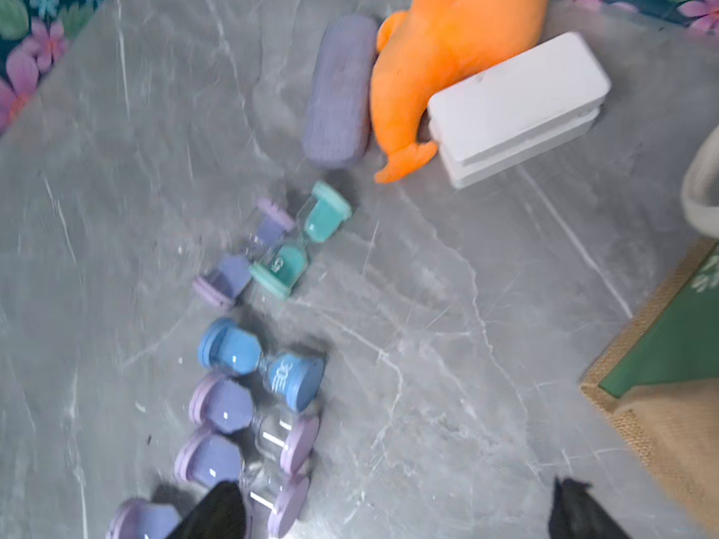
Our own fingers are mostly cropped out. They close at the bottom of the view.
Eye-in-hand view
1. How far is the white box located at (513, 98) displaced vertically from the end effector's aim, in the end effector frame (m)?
0.046 up
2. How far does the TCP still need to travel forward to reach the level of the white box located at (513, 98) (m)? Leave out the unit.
0.315
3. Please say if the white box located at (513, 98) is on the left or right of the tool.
right
